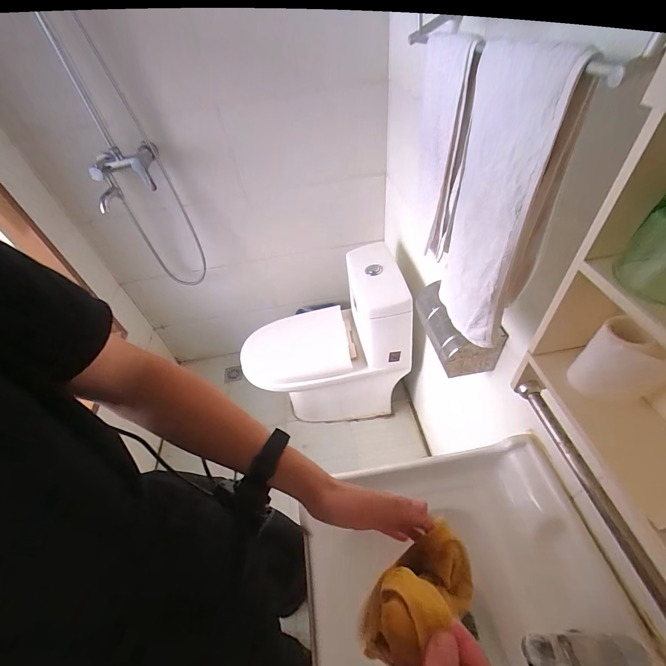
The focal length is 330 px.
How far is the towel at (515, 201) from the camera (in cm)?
46.8
